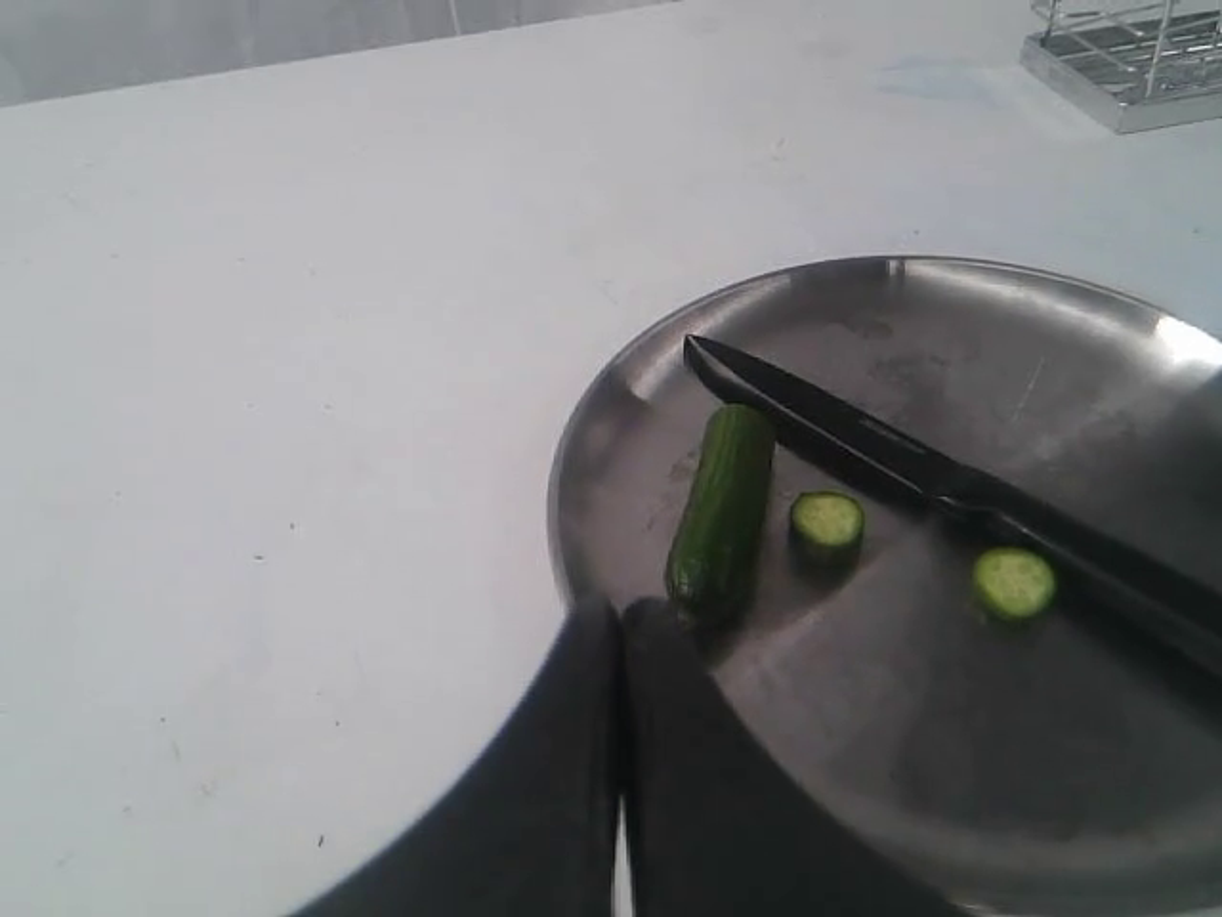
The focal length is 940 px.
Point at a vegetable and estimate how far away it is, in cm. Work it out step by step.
Location: (715, 549)
Edges: (683, 508), (763, 521)
Apparent span = √((763 − 683)² + (521 − 508)²) = 81 px
Physical span ≈ 2.5 cm
Distance from the camera = focal length × physical span / apparent span = 940 × 2.5 / 81 = 29.0 cm
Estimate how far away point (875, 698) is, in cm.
24.9
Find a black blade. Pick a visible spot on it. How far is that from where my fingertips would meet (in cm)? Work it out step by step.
Where the fingertips would meet: at (621, 666), depth ≈ 12.0 cm
Black blade: at (833, 434), depth ≈ 32.4 cm
Ahead = object depth − fingertip depth = 32.4 − 12.0 = 20.4 cm
Right of the fingertips ≈ 7.6 cm
Down from the fingertips ≈ -2.5 cm
Straight-line distance = √(ahead² + right² + down²) = √(20.4² + 7.6² + (-2.5)²) = 21.9 cm
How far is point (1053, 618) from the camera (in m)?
0.26
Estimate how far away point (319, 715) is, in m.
0.26
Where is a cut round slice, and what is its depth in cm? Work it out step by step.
Location: (825, 516)
Edges: (791, 527), (863, 527)
Apparent span = 863 − 791 = 72 px
Physical span ≈ 2.2 cm
Distance from the camera = focal length × physical span / apparent span = 940 × 2.2 / 72 = 28.7 cm
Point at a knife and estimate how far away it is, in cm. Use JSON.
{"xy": [1165, 602], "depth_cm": 26.0}
